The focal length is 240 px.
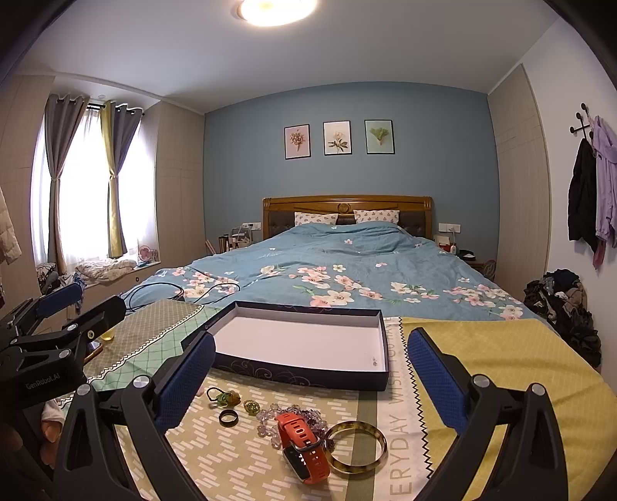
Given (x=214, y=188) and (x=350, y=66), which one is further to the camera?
(x=214, y=188)

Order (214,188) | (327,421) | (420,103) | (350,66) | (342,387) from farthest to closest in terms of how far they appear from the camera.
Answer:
(214,188), (420,103), (350,66), (342,387), (327,421)

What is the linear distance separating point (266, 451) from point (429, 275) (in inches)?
41.86

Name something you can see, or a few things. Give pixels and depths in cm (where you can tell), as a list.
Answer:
- orange watch [302, 443]: 13.4 cm
- black ring [228, 417]
- green charm [225, 397]: 23.4 cm
- bangle [355, 446]

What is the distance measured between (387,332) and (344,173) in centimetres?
225.8

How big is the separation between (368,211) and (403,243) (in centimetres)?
53.0

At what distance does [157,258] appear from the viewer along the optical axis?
225.7 centimetres

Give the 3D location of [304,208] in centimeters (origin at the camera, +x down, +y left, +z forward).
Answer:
(-61.9, 5.4, 245.6)

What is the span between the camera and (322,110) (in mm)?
2242

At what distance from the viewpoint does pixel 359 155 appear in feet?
7.435

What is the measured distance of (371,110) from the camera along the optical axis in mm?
2102

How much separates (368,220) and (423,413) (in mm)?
2075

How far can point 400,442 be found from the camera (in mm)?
173

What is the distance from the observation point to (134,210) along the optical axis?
219.7 cm

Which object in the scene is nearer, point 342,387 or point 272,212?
point 342,387

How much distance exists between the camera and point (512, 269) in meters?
1.707

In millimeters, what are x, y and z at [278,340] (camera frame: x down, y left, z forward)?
(125, 52, 386)

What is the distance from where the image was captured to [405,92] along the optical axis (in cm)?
193.8
